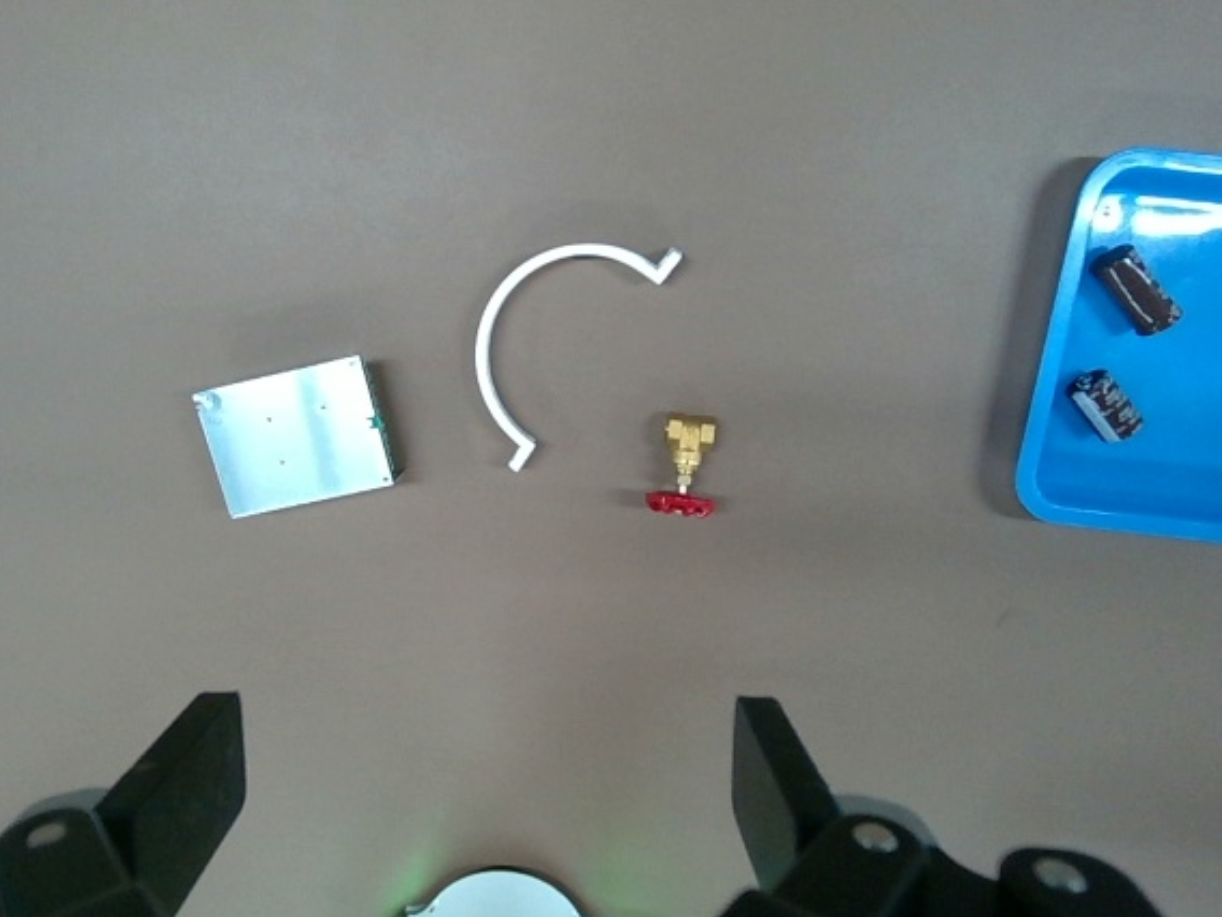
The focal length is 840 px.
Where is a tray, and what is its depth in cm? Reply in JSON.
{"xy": [1152, 483], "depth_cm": 62.6}
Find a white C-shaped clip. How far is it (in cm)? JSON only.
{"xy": [588, 250], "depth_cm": 60.5}
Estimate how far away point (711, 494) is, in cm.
64.5
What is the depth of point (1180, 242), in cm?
59.0
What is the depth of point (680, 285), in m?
0.615
